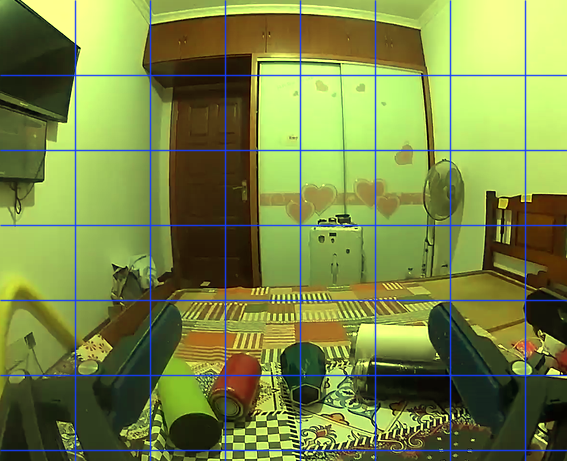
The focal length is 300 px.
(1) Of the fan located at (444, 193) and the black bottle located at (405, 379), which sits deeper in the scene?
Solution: The fan sits farther back.
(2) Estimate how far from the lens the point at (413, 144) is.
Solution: Somewhere near 231.3 cm.
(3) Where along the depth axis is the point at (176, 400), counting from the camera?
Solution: The camera is 30.9 cm from the point at (176, 400).
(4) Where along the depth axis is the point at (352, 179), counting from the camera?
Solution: Roughly 234.5 cm.
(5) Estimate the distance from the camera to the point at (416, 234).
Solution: 239.0 cm.
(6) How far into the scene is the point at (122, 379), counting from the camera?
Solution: Looks like 7.1 cm.
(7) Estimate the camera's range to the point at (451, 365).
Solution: 8.7 cm from the camera.
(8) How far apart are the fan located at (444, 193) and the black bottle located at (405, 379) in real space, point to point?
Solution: My estimate is 181.2 cm.
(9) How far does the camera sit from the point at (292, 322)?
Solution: That's 113.7 cm.
